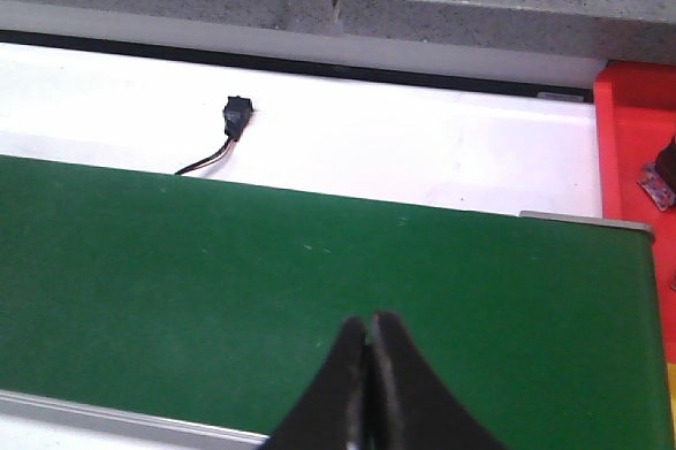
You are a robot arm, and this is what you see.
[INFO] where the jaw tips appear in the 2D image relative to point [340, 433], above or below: above
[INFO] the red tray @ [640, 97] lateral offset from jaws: 22.0 centimetres to the right
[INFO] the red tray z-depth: 46.9 centimetres
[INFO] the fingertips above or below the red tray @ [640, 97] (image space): below
